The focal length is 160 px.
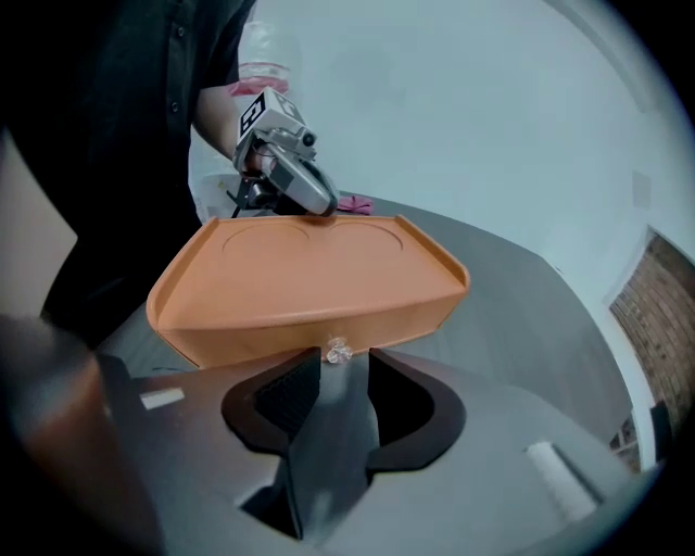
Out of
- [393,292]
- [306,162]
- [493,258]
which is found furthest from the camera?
[493,258]

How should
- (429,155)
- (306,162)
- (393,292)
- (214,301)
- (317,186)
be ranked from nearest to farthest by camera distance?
1. (214,301)
2. (393,292)
3. (317,186)
4. (306,162)
5. (429,155)

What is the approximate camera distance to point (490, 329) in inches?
7.31

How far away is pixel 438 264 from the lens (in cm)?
15.5

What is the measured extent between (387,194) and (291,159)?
21.73 inches

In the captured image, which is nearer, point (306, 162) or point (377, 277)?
point (377, 277)

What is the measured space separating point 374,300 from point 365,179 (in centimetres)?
63.8

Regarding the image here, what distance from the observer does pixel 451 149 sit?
45.4cm

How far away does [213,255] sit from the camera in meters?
0.114

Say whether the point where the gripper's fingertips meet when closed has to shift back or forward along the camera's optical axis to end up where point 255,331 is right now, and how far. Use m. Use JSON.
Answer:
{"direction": "back", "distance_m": 0.022}

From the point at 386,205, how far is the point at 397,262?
0.488 metres

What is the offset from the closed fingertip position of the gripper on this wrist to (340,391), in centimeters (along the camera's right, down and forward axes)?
(0.1, 4.4, 1.0)

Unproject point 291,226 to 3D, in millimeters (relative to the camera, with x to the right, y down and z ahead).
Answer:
(-60, -50, 168)

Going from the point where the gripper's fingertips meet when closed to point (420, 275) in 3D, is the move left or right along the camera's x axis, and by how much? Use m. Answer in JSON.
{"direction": "right", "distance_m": 0.071}

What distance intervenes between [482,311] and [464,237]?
0.337 metres

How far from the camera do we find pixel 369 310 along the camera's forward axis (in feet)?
0.338

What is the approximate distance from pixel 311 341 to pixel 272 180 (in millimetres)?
166

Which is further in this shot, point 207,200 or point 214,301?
point 207,200

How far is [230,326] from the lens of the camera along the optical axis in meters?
0.077

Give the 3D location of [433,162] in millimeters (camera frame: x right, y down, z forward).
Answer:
(323, -415, 501)

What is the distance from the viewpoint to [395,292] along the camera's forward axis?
116mm

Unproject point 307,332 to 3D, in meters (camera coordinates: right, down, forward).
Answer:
(-0.025, 0.038, 0.098)

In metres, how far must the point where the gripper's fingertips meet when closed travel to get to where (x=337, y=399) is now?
0.048

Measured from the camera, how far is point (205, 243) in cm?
12.4

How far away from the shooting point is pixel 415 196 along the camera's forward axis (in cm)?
59.4

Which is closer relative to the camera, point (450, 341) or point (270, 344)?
point (270, 344)

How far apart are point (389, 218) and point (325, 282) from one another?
0.502 feet
